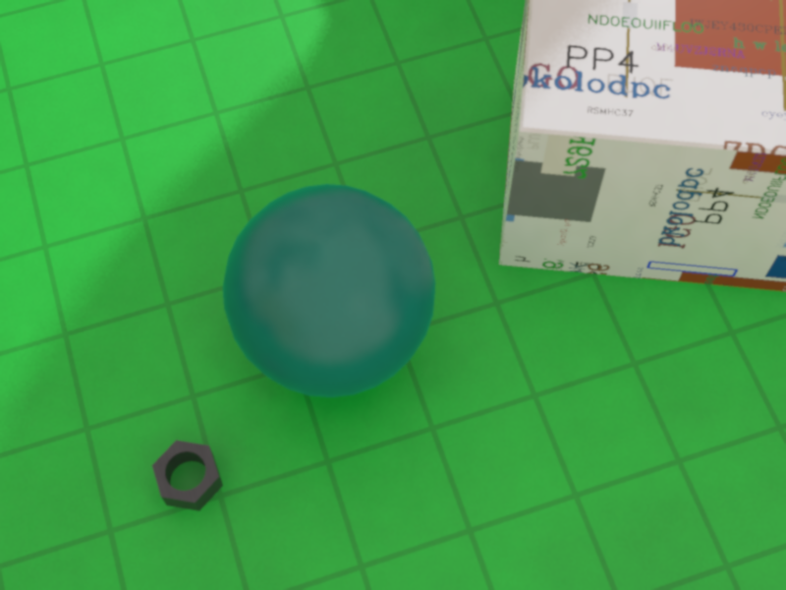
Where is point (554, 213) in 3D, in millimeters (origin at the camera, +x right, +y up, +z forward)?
(44, 22, 323)

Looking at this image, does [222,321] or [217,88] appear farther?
[217,88]

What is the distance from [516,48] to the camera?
0.389 m

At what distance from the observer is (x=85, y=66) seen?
38.8 cm

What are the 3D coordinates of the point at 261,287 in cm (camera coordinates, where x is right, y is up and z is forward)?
(-3.3, 0.2, 29.5)

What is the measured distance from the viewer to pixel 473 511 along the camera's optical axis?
321mm

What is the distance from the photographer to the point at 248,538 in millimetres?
318

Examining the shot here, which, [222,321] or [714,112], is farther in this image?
[222,321]

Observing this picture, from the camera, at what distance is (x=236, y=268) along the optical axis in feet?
0.995

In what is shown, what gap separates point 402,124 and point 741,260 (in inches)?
4.44

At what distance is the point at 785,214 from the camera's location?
311 mm

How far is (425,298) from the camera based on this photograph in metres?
0.307

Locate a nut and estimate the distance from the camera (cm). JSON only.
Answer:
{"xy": [179, 457], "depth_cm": 32.3}

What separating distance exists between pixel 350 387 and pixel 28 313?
0.106 m

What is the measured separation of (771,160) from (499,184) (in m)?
0.097

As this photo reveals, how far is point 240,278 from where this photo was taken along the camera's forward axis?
0.301 m

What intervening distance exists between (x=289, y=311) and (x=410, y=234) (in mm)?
39

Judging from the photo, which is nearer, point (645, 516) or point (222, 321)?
point (645, 516)
